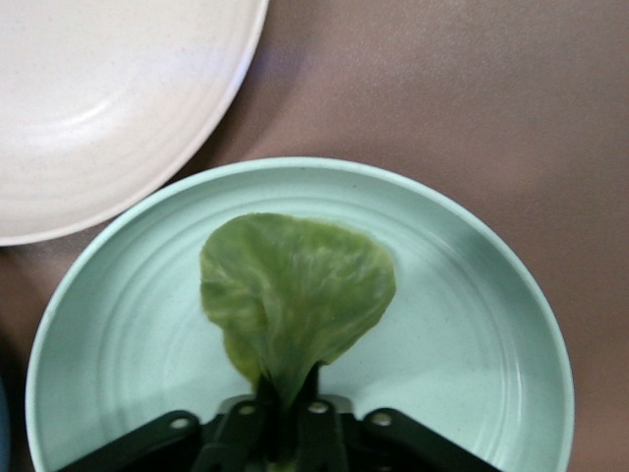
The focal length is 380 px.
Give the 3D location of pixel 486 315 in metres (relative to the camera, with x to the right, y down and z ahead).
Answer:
(0.066, 0.030, 0.147)

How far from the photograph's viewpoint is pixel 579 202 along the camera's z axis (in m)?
0.147

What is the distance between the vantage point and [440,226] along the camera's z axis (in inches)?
5.43

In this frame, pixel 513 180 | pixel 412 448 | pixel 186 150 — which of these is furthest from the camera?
pixel 513 180

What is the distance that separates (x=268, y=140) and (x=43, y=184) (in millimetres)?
85

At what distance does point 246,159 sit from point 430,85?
7.5 centimetres

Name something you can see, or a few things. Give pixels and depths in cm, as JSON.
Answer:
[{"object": "lettuce", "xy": [296, 300], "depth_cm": 13.4}, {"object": "mint green plate", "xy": [472, 325], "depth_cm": 14.9}]

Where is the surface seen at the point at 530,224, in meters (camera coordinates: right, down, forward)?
(0.084, -0.005, 0.149)

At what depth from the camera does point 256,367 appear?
13.9 centimetres

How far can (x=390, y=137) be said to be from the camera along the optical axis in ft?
0.475

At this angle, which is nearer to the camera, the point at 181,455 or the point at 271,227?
the point at 181,455

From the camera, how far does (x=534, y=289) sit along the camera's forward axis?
137mm

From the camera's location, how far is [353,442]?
10.7 cm

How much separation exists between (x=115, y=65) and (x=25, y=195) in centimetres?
5.8

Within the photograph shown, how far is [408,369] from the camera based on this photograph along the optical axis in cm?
15.3

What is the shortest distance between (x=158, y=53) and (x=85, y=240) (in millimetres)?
79

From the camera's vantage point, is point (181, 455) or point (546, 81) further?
point (546, 81)

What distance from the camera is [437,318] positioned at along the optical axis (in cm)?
14.9
